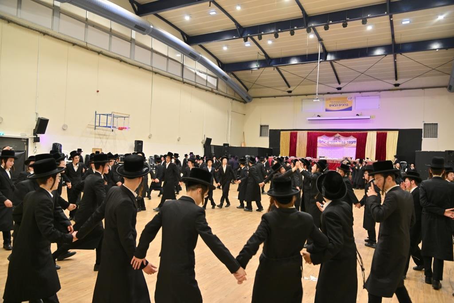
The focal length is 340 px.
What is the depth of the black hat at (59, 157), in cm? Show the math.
Opposite edges: (53, 156), (65, 156)
Actual size ≈ 19.6 cm
Size in pixels = 65 − 53 = 12 px
Depth = focal length × actual size / size in pixels = 340 × 19.6 / 12 = 555.3 cm
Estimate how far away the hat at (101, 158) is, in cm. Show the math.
Opposite edges: (93, 158), (107, 158)
Actual size ≈ 21.3 cm
Size in pixels = 107 − 93 = 14 px
Depth = focal length × actual size / size in pixels = 340 × 21.3 / 14 = 517.3 cm
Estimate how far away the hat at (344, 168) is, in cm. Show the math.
Opposite edges: (337, 166), (349, 171)
Actual size ≈ 26.0 cm
Size in pixels = √((349 − 337)² + (171 − 166)²) = 13 px
Depth = focal length × actual size / size in pixels = 340 × 26.0 / 13 = 680.0 cm
